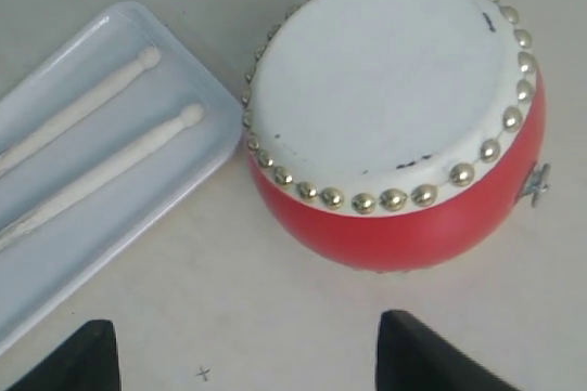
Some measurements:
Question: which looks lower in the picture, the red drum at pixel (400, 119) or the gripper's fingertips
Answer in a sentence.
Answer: The gripper's fingertips are lower in the picture.

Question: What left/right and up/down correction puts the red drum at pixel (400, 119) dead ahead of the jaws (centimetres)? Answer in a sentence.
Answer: To point right at the red drum at pixel (400, 119), I need to shift 6.3cm right and 3.2cm up.

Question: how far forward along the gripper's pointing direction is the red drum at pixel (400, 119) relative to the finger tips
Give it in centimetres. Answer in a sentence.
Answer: The forward offset of the red drum at pixel (400, 119) from the gripper's fingertips along the approach axis is 10.7cm.

